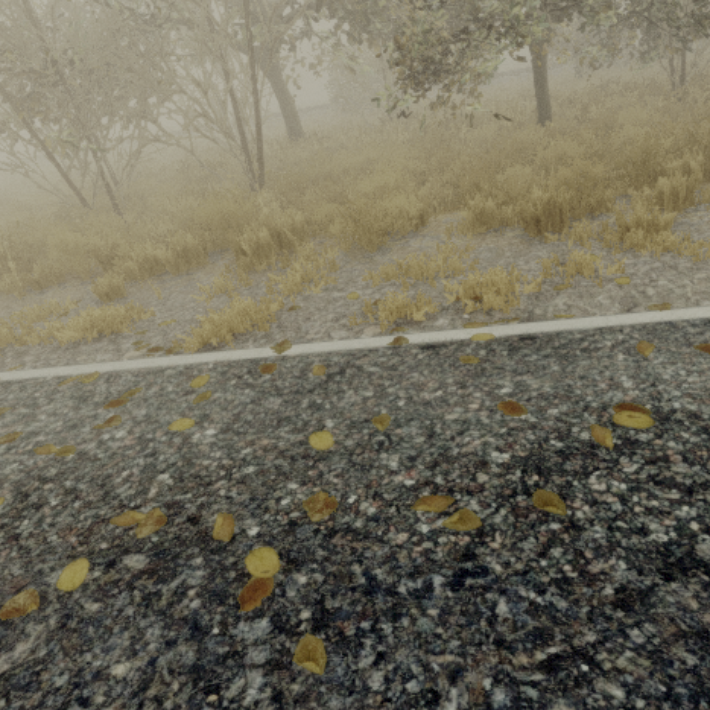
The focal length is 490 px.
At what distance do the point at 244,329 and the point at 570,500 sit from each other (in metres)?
2.98

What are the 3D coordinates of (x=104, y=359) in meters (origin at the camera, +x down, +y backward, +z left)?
(0.02, -4.09, 2.00)

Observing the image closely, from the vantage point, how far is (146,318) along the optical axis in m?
4.84

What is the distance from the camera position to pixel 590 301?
337cm

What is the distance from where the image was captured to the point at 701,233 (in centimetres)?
405

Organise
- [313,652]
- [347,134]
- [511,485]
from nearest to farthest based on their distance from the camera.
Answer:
1. [313,652]
2. [511,485]
3. [347,134]

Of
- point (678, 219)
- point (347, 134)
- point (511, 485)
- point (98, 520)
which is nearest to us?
point (511, 485)

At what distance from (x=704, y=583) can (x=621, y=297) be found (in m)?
2.39

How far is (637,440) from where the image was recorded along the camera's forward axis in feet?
6.33

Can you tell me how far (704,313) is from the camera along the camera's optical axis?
2.70m

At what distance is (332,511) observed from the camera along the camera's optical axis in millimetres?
1905

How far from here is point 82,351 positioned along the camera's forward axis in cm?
438

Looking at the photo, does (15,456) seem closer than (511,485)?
No

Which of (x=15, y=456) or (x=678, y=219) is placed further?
(x=678, y=219)

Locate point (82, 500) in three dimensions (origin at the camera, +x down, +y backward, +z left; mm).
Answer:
(644, -2332, 1211)

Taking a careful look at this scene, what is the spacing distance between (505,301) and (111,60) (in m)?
8.35

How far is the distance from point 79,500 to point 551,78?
22.7m

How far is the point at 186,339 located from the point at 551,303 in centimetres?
283

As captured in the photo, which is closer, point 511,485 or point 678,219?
point 511,485

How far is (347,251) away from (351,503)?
394 centimetres

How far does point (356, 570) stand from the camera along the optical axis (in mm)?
1690

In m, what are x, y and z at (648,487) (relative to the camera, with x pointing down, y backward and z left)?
(0.47, -1.72, -1.07)

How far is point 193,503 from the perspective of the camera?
216 centimetres
